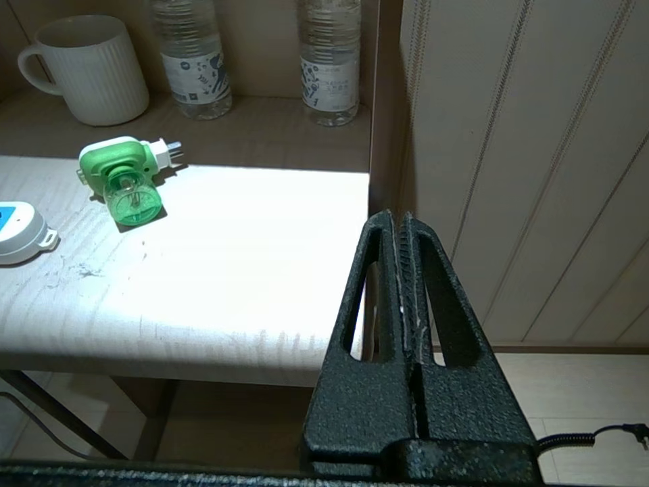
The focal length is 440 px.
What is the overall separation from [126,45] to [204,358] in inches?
14.58

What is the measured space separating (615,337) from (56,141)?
1.121 meters

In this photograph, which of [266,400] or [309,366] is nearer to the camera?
[309,366]

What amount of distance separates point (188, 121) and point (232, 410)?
0.747 m

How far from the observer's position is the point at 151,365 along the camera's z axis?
37.2cm

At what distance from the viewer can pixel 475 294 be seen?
898 mm

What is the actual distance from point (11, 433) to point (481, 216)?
3.800 ft

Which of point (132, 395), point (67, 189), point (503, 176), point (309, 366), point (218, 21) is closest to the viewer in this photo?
point (309, 366)

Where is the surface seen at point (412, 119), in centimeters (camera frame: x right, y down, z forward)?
(12.1, -17.0, 59.0)

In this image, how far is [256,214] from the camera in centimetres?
42.1

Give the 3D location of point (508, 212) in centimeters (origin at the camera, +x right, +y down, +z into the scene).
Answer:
(30.9, -5.2, 71.0)

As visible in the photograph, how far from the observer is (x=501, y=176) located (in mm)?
655

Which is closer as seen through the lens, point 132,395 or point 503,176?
point 503,176

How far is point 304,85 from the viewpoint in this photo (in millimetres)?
510

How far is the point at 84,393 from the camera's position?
1110mm

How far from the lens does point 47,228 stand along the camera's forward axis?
40.7 centimetres

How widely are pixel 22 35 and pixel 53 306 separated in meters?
0.407

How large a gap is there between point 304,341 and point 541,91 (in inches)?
17.60

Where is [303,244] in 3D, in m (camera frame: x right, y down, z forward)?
(-0.018, 0.001, 0.395)

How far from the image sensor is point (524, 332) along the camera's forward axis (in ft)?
3.238

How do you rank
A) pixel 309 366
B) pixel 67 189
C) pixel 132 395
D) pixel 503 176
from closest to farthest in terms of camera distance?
pixel 309 366, pixel 67 189, pixel 503 176, pixel 132 395

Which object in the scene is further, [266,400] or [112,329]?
[266,400]

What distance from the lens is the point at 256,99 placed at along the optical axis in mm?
547
